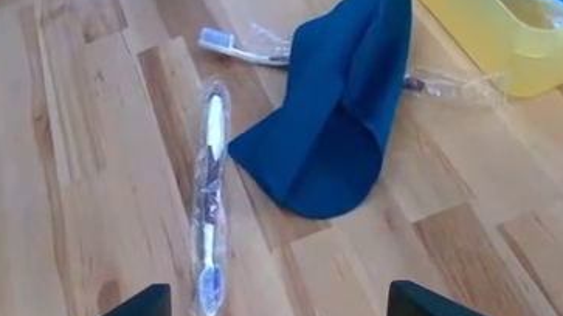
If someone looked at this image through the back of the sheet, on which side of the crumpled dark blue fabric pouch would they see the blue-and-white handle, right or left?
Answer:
right
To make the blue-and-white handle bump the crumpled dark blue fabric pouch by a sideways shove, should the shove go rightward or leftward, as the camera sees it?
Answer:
rightward
